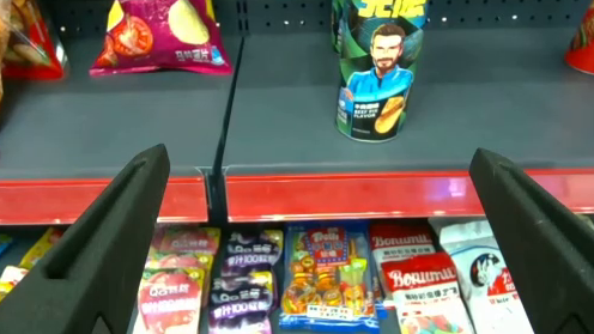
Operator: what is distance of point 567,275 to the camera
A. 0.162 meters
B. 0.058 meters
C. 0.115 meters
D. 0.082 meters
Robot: D
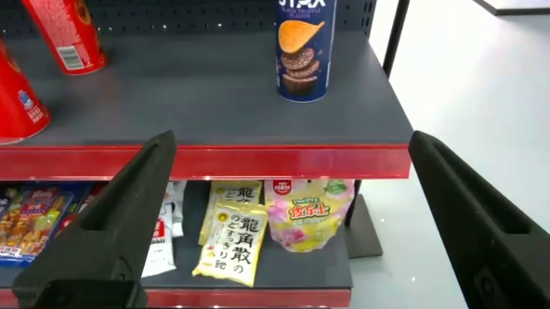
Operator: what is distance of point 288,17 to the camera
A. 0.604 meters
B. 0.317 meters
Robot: B
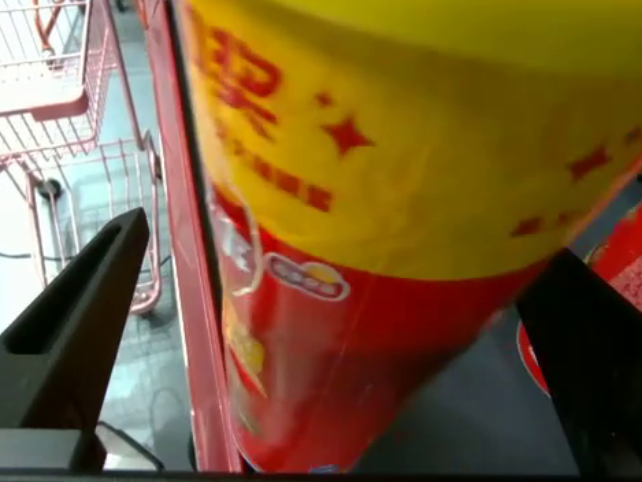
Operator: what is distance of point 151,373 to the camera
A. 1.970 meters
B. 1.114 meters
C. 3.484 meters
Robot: B
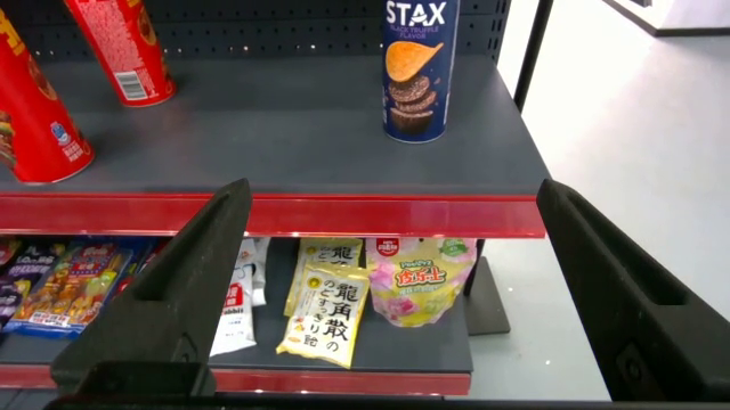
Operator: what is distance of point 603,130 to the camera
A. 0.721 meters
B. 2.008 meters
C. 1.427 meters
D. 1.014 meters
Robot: B
